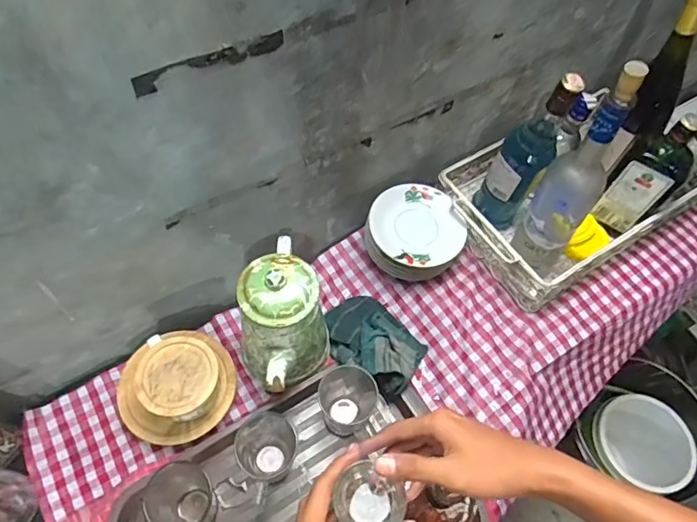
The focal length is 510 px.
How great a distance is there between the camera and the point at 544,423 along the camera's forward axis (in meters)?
0.756

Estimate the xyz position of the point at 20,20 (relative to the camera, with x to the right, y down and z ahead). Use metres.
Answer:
(-0.230, -0.168, 0.356)

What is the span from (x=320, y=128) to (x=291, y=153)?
47 mm

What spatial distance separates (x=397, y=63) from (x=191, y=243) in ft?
1.122

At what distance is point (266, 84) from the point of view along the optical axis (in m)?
0.523

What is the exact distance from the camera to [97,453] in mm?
683

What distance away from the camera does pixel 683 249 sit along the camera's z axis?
0.866 meters

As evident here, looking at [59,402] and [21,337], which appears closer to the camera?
[21,337]

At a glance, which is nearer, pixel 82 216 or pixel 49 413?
pixel 82 216

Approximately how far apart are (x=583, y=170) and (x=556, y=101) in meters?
0.094

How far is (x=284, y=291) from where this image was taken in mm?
589

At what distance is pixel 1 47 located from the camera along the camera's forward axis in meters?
0.361

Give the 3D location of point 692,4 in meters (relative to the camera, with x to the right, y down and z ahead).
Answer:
(0.468, -0.349, 0.689)

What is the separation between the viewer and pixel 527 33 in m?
0.724

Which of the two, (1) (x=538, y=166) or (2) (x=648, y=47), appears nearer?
(1) (x=538, y=166)

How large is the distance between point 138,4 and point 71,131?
127 mm

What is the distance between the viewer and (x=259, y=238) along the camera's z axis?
2.434ft

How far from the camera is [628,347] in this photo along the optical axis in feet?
2.831

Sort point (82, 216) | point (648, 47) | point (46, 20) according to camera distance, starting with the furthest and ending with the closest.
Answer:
point (648, 47)
point (82, 216)
point (46, 20)

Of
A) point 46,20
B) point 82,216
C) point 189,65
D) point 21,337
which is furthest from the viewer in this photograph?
point 21,337

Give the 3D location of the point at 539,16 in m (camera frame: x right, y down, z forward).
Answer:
(0.266, -0.340, 0.706)

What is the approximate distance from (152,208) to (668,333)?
1.554m

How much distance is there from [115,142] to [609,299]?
736 mm
